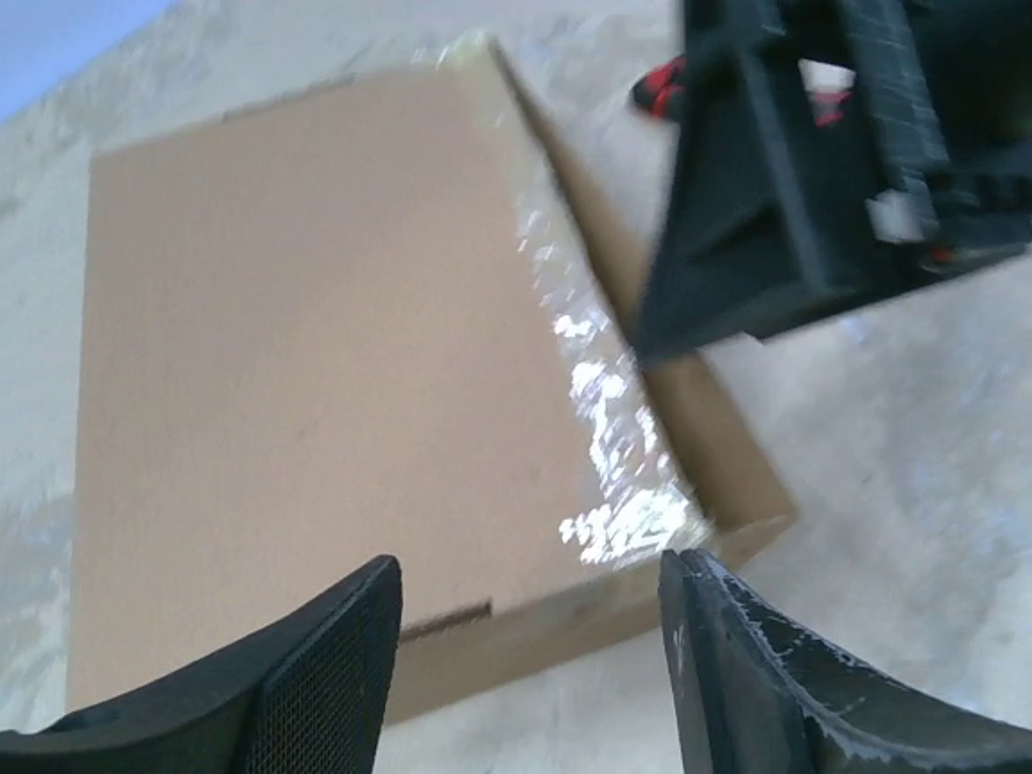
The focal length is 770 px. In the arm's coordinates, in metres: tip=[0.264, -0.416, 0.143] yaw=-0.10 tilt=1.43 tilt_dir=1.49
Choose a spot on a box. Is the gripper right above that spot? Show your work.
Box: pixel (362, 393)
Going straight down, the gripper lands at: (606, 721)
Offset right in the image ≈ -0.071 m
Offset up in the image ≈ 0.089 m
Image right, in the arm's axes = (cos(yaw), sin(yaw)) = (cos(-0.10), sin(-0.10)) = (0.995, -0.100)
Image up, in the arm's axes = (-sin(yaw), cos(yaw)) = (0.100, 0.995)
Move = offset right · image right + offset up · image up = -0.071 · (0.995, -0.100) + 0.089 · (0.100, 0.995) = (-0.062, 0.096) m
Target = tip + move = (0.264, -0.416) + (-0.062, 0.096) = (0.202, -0.320) m
Distance to move = √((-0.062)² + 0.096²) = 0.114 m
Lined up (within 0.02 m)? 0.114 ≥ 0.02, so no
